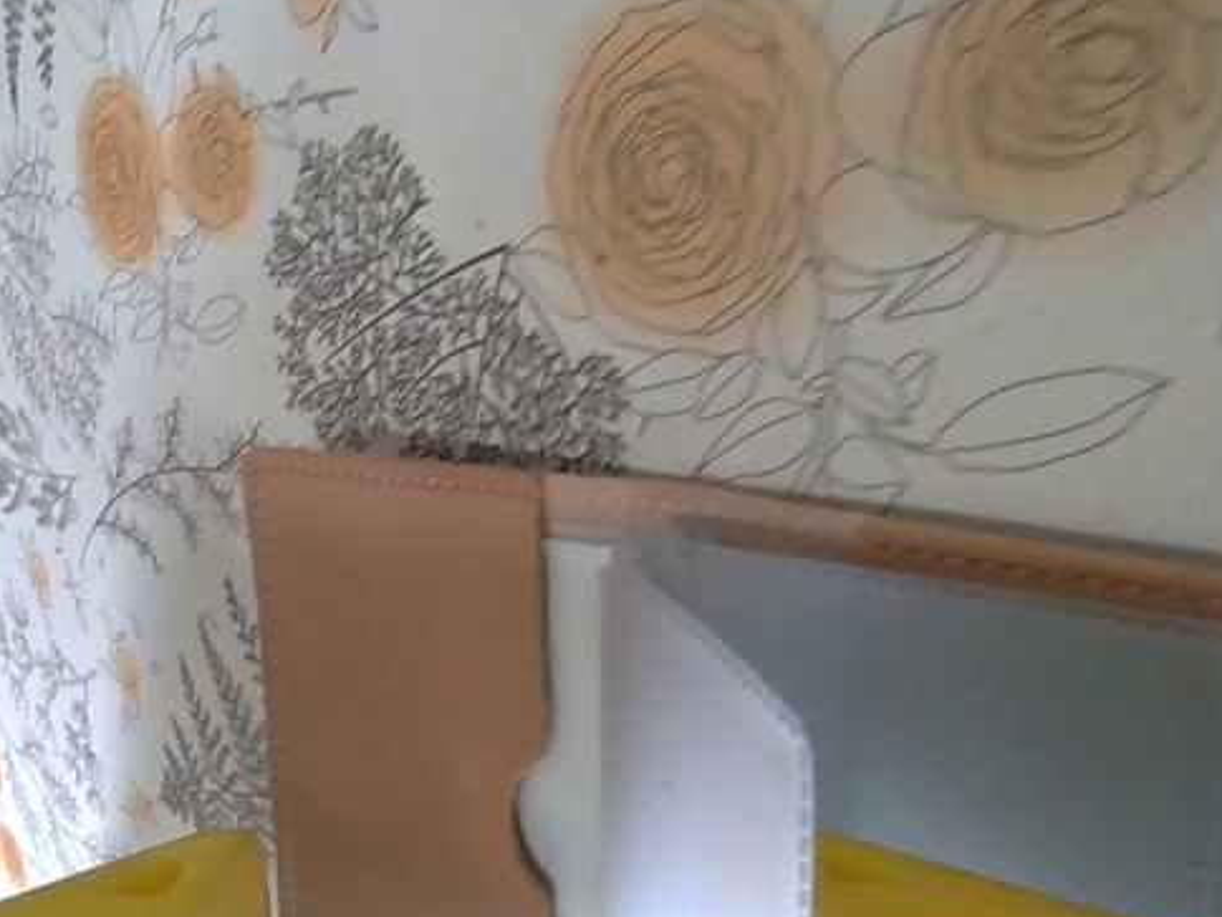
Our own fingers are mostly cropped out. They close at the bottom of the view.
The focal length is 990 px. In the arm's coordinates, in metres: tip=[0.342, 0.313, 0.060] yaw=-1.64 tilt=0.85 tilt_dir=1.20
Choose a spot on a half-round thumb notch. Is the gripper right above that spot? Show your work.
Half-round thumb notch: pixel (536, 817)
Where the gripper would land: (760, 724)
Error right in the picture ≈ -0.031 m
Error up in the picture ≈ -0.022 m
Picture right, in the arm's axes = (cos(yaw), sin(yaw)) = (cos(-1.64), sin(-1.64)) = (-0.069, -0.998)
Picture up, in the arm's axes = (-sin(yaw), cos(yaw)) = (0.998, -0.069)
Move = error right × picture right + error up × picture up = -0.031 × (-0.069, -0.998) + (-0.022) × (0.998, -0.069) = (-0.020, 0.032) m
Goal = tip + move = (0.342, 0.313) + (-0.020, 0.032) = (0.322, 0.345) m
Distance to move = √((-0.020)² + 0.032²) = 0.038 m
Lined up (within 0.02 m)? 0.038 ≥ 0.02, so no
